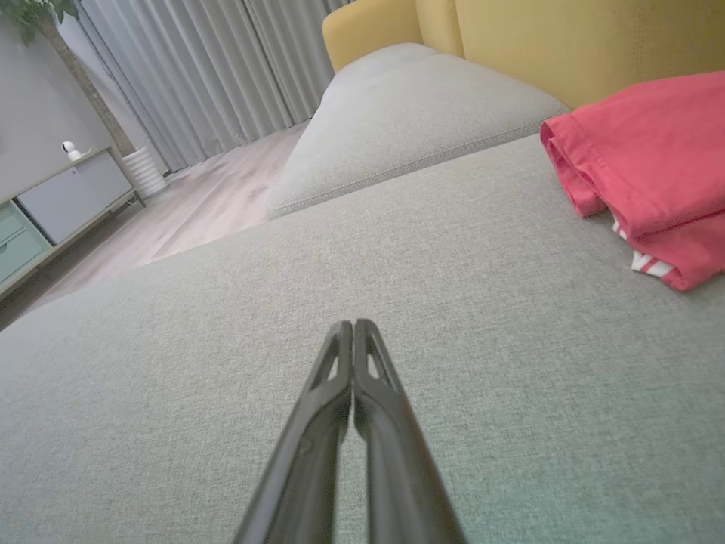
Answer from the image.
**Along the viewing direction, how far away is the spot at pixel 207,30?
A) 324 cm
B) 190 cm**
A

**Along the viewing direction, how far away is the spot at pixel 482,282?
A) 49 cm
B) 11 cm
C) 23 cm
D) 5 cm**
C

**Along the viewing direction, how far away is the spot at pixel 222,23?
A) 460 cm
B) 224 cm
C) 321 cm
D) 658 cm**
C

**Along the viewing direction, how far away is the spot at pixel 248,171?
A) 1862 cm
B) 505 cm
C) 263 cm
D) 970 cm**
C

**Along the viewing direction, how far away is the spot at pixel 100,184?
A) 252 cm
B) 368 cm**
A

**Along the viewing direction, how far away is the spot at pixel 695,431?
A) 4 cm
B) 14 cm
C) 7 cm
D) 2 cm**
B

